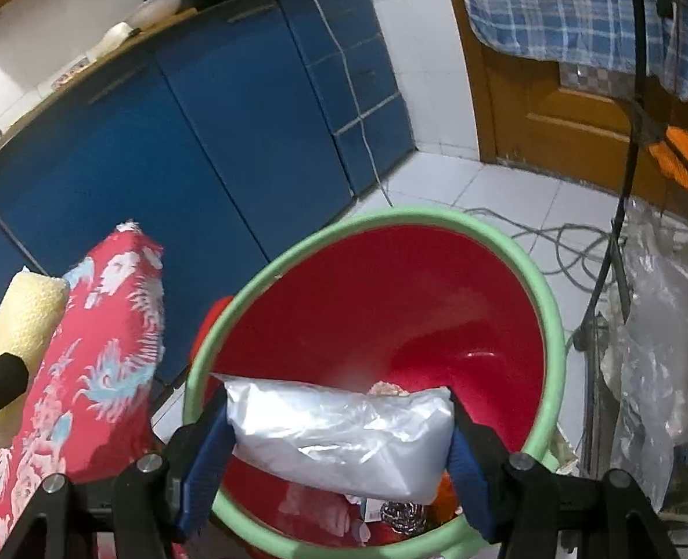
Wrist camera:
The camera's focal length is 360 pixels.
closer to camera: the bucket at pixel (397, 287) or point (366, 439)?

Looks like point (366, 439).

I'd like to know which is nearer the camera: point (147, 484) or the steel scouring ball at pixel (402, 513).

Point (147, 484), I think.

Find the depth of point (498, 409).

I'd say 32.9 cm.

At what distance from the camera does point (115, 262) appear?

Somewhere near 34.5 cm.

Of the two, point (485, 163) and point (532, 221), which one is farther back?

I think point (485, 163).

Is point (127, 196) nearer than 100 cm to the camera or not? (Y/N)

Y

